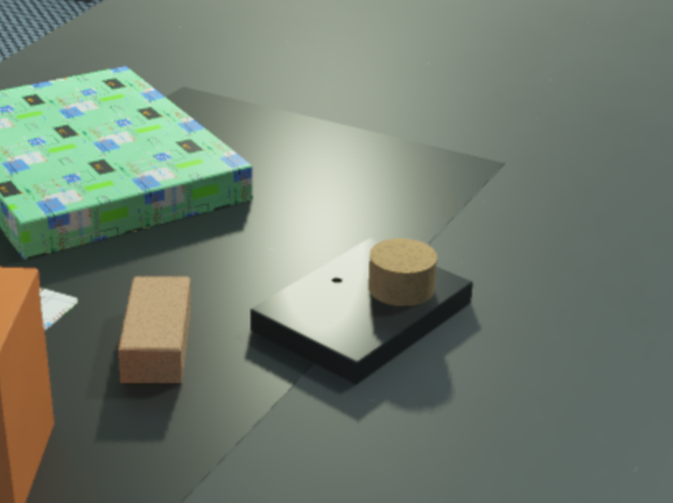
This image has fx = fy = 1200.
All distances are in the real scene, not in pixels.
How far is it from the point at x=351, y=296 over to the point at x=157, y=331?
About 93 mm

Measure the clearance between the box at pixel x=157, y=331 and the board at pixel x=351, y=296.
About 28 mm

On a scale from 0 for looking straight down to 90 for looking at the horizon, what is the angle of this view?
About 60°

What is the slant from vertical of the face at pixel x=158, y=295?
About 90°

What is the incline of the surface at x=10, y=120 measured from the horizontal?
About 0°

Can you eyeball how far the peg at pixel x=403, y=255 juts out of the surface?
About 18 mm

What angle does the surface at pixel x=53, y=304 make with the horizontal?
About 0°

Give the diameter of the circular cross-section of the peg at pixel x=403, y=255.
About 31 mm

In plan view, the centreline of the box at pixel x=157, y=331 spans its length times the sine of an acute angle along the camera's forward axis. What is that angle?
About 88°

